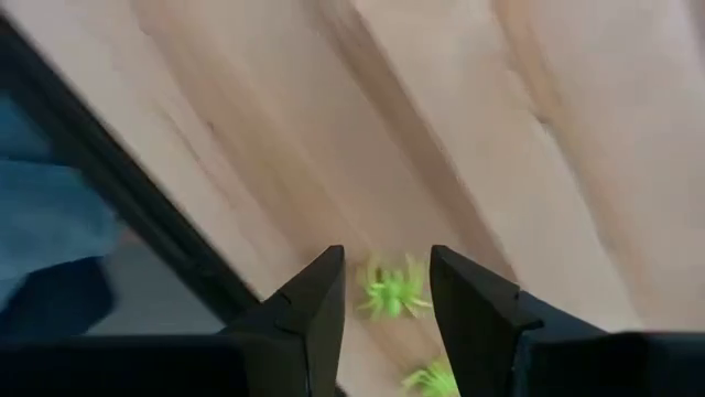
Question: With the least rotation, the arm should get the black frame rail seen at x=133, y=210 off the edge of the image. Should the camera yaw left or right?
Answer: Right.

Question: After turning the picture upside down, would the yellow-green spider seen at x=387, y=292 end up nearer the bottom edge than the black frame rail seen at x=133, y=210?
Answer: No.

Question: Mirror the photo across its vertical centre line. From the black frame rail seen at x=133, y=210, which way is the yellow-green spider seen at x=387, y=292 now, left or right?
Answer: Left.

Question: Which is nearer to bumping into the top border of the picture: the yellow-green spider seen at x=387, y=292 or the black frame rail seen at x=133, y=210?
Answer: The black frame rail.

